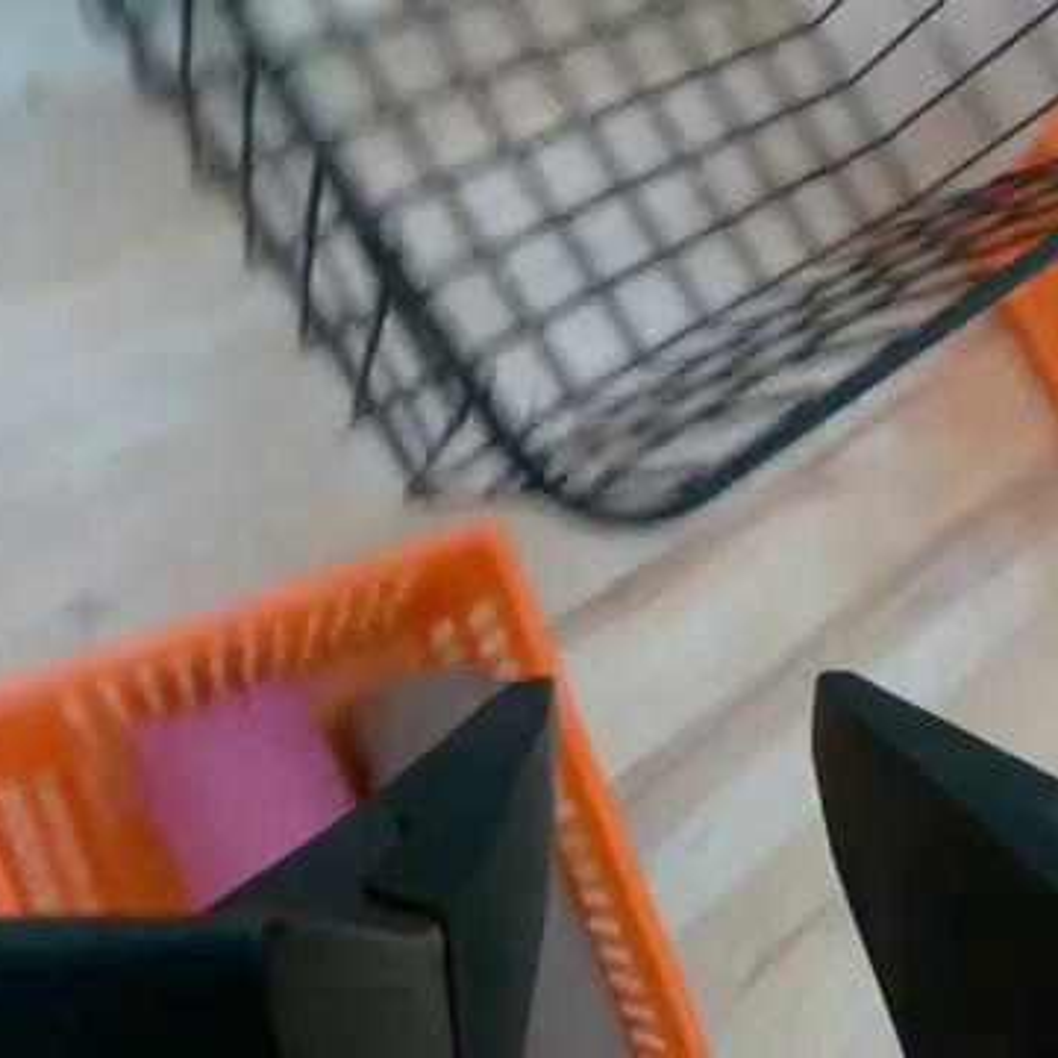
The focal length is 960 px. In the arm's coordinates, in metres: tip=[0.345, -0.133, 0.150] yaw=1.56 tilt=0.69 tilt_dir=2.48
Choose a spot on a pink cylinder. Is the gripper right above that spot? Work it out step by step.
Pink cylinder: at (239, 792)
Spot straight below the gripper: (398, 708)
Offset right in the image ≈ -0.035 m
Offset up in the image ≈ -0.017 m
Image right, in the arm's axes = (cos(yaw), sin(yaw)) = (cos(1.56), sin(1.56)) = (0.011, 1.000)
Image up, in the arm's axes = (-sin(yaw), cos(yaw)) = (-1.000, 0.011)
Move = offset right * image right + offset up * image up = -0.035 * (0.011, 1.000) + (-0.017) * (-1.000, 0.011) = (0.017, -0.035) m
Target = tip + move = (0.345, -0.133) + (0.017, -0.035) = (0.362, -0.168) m
Distance to move = sqrt(0.017^2 + (-0.035)^2) = 0.039 m
Lined up (within 0.02 m)? 0.039 >= 0.02, so no
